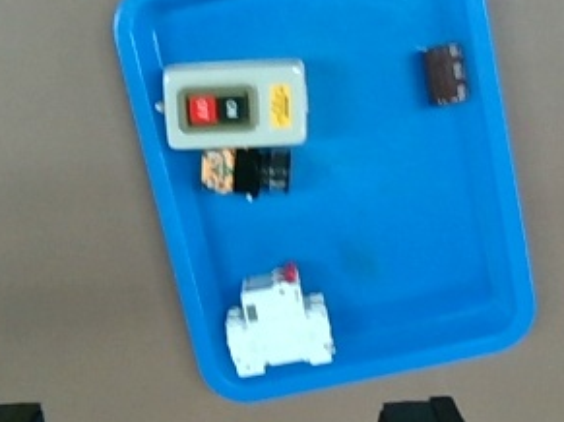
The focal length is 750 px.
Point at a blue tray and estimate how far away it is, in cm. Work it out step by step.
Position in the image: (398, 221)
Edge pixels: (156, 198), (505, 124)
Span in pixels = √((505 − 156)² + (198 − 124)²) = 357 px
Real span ≈ 26.1 cm
Depth = focal length × real span ÷ span in pixels = 750 × 26.1 ÷ 357 = 54.8 cm
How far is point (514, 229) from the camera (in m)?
0.560
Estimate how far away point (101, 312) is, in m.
0.608
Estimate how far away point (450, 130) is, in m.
0.575
